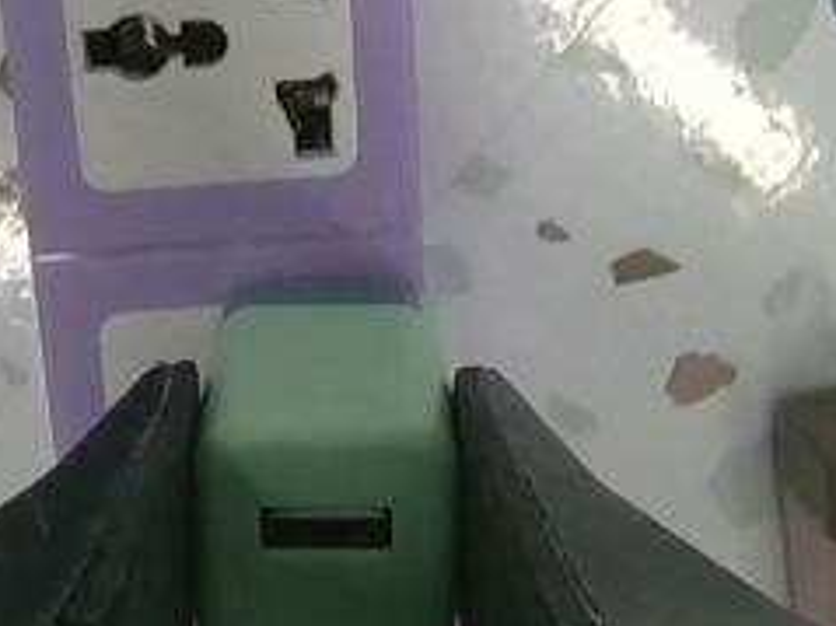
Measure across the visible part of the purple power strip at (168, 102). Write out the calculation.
Real size ≈ 4.7 cm
Edges: (18, 120), (414, 74)
Size in pixels = √((414 - 18)² + (120 - 74)²) = 399 px
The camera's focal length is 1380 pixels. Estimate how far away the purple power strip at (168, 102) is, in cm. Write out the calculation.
Distance = focal length · real size / size in pixels = 1380 · 4.7 / 399 = 16.3 cm
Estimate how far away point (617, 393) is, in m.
0.212
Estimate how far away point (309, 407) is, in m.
0.134
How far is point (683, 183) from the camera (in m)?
0.204
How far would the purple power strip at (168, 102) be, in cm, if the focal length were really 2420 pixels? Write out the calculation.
Distance = focal length · real size / size in pixels = 2420 · 4.7 / 399 = 28.5 cm
